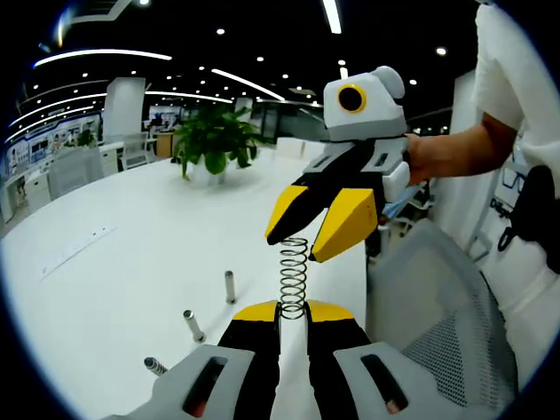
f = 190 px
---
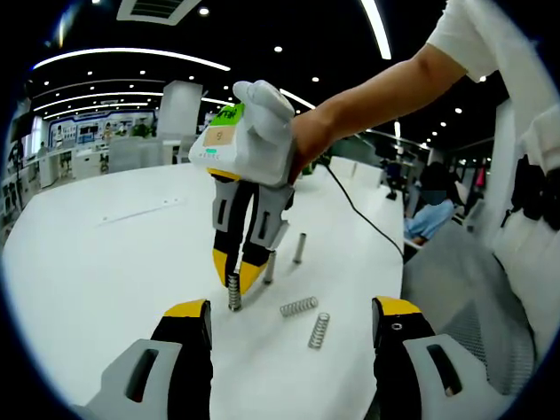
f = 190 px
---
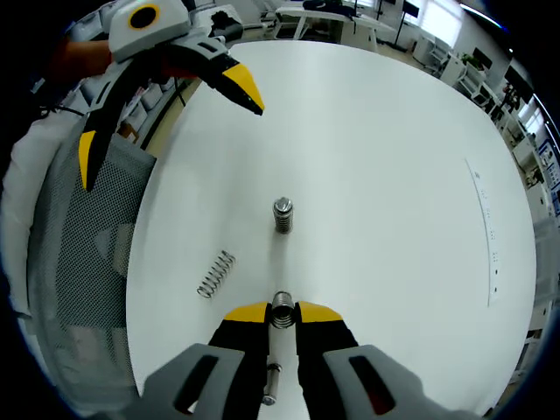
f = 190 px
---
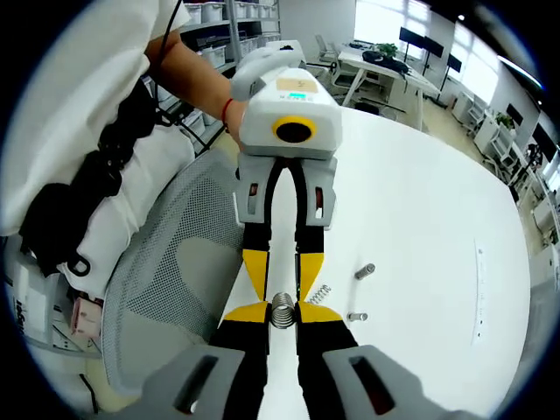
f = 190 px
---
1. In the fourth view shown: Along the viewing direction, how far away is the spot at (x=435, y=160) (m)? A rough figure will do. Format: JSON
{"estimate_m": 0.46}
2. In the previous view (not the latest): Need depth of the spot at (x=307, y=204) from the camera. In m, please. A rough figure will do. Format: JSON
{"estimate_m": 0.20}
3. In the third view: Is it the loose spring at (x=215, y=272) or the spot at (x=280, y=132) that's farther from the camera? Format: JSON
{"estimate": "spot at (x=280, y=132)"}
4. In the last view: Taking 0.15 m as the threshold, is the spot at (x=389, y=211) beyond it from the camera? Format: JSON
{"estimate": true}
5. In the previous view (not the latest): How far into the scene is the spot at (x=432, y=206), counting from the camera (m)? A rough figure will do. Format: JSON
{"estimate_m": 0.20}
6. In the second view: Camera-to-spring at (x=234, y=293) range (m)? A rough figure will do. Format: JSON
{"estimate_m": 0.20}
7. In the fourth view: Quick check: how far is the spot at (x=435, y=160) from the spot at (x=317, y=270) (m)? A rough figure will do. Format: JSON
{"estimate_m": 0.63}
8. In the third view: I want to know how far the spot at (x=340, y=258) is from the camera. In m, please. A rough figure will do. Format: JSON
{"estimate_m": 0.18}
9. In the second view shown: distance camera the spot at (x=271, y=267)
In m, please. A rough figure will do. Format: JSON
{"estimate_m": 0.27}
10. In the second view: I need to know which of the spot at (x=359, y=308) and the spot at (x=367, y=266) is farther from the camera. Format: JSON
{"estimate": "spot at (x=367, y=266)"}
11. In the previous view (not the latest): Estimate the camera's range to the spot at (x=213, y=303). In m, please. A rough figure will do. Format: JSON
{"estimate_m": 0.17}
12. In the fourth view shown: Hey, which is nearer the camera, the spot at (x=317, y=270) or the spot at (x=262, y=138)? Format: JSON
{"estimate": "spot at (x=262, y=138)"}
